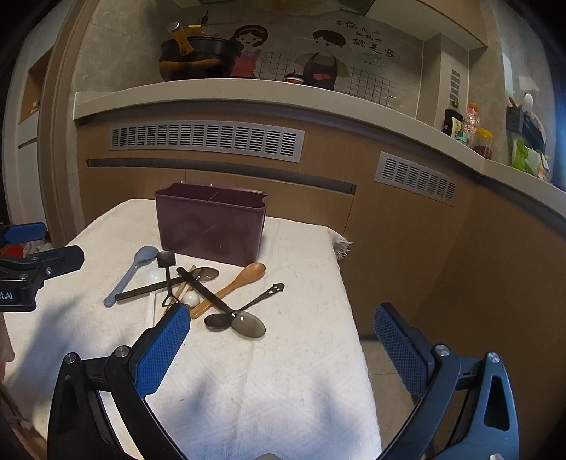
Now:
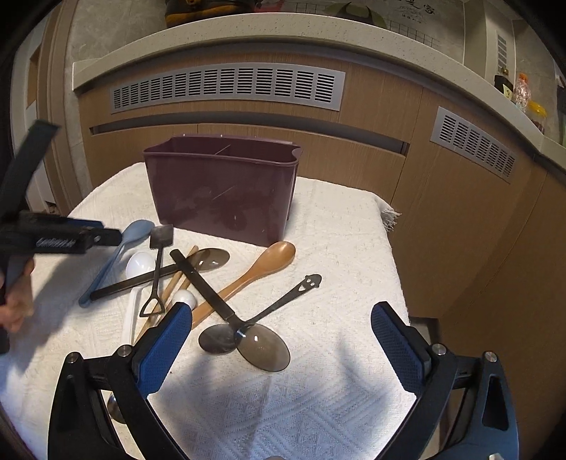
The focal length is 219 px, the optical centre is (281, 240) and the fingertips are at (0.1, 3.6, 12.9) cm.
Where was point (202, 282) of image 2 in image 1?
[203, 288]
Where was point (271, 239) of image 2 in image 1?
[248, 261]
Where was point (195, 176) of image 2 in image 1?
[194, 215]
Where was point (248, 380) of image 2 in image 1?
[239, 346]
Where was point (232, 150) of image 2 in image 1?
[219, 197]
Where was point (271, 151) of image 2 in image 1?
[247, 199]
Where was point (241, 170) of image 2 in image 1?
[226, 212]
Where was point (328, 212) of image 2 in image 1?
[289, 242]
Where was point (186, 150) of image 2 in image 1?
[186, 195]
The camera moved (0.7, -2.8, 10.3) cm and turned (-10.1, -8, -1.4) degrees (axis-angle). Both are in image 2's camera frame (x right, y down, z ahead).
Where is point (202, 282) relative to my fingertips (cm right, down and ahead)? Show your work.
In image 1: (203, 288)
Lens distortion: small
With the camera's turn undone = (203, 288) rotated by (10.1, 8, 1.4) degrees = (237, 246)
Parallax in y = 246 − 282 = -36 px
Pixels from centre = 246 − 240 = 6 px
Depth = (focal length × move down − pixels from centre × move ahead) / parallax = (219 × (-2.8) − 6 × 10.3) / (-36) = (-613.2 − 61.8) / (-36) = -675 / (-36) = 18.8 cm
Right of the camera ≈ -7.2 cm
Down from the camera ≈ 3.9 cm
From the fingertips = (right, down, depth) − fingertips = (-7.2, 3.9, 18.8) − (0.1, 3.6, 12.9) = (-7.3, 0.3, 5.9) cm
Would the fingertips close on that exact spot? no
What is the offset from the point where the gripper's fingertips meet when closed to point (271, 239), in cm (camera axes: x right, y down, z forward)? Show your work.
In image 1: (248, 261)
Lens distortion: small
With the camera's turn undone = (248, 261) rotated by (10.1, 8, 1.4) degrees = (279, 222)
Parallax in y = 222 − 239 = -17 px
Pixels from centre = 222 − 240 = -18 px
Depth = (focal length × move down − pixels from centre × move ahead) / parallax = (219 × (-2.8) − (-18) × 10.3) / (-17) = (-613.2 − (-185.4)) / (-17) = -427.8 / (-17) = 25.2 cm
Right of the camera = (x − centre x) × depth / focal length = (271 − 281) × 25.2 / 219 = -1.2 cm
Down from the camera = (y − centre y) × depth / focal length = (239 − 240) × 25.2 / 219 = -0.1 cm
From the fingertips = (right, down, depth) − fingertips = (-1.2, -0.1, 25.2) − (0.1, 3.6, 12.9) = (-1.3, -3.7, 12.3) cm
Would the fingertips close on that exact spot? no
